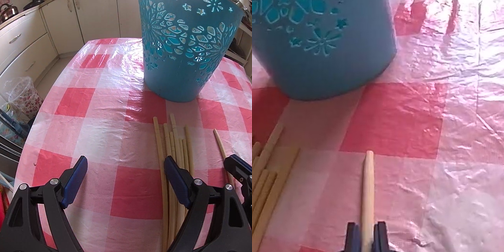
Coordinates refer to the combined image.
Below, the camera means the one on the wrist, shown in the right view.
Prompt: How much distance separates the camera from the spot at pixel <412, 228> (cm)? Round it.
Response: About 13 cm

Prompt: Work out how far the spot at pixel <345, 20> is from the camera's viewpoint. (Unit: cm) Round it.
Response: About 16 cm

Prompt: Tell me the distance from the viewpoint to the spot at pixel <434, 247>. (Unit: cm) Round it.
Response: About 12 cm

